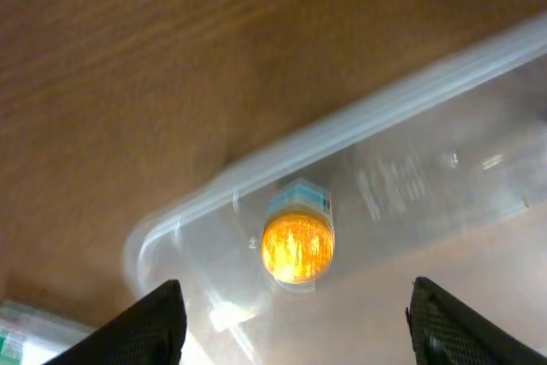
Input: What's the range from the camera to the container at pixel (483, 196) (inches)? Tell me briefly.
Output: Approximately 9.0 in.
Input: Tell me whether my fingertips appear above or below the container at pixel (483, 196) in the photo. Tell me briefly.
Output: In the photo, the fingertips are below the container at pixel (483, 196).
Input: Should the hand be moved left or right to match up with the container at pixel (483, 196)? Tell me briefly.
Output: Right, judging by the image.
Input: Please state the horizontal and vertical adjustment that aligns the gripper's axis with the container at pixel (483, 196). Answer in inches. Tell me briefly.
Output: Move 4.8 in to the right and 1.6 in down.
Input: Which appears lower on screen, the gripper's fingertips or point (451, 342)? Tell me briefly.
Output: Point (451, 342) is lower in the camera image.
